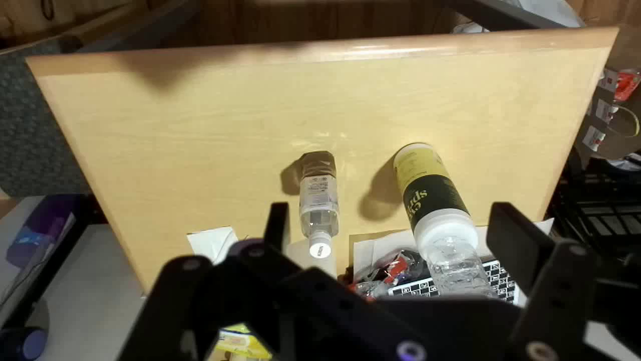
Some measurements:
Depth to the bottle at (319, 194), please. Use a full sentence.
The distance between the lens and the bottle at (319, 194) is 55.3 centimeters.

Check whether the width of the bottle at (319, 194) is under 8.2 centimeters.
Yep.

